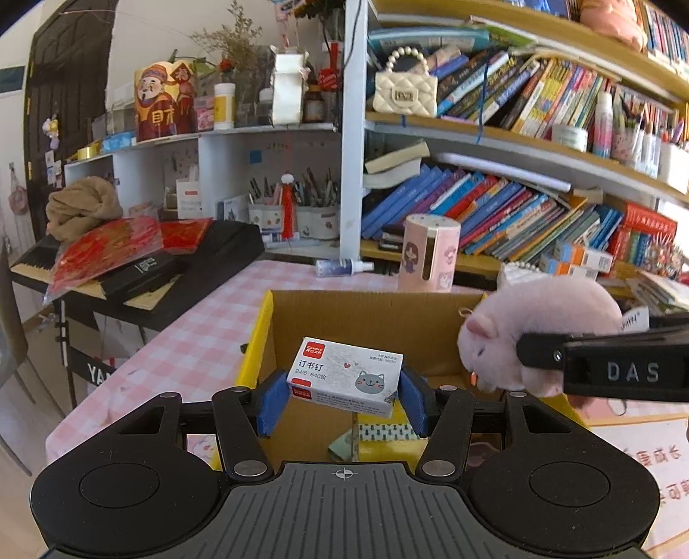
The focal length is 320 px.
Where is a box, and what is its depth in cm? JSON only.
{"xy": [345, 377], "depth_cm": 13.5}
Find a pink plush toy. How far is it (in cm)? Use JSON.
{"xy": [553, 303], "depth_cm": 14.0}
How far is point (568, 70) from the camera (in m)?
0.436
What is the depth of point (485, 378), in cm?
17.9
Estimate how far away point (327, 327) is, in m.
0.341
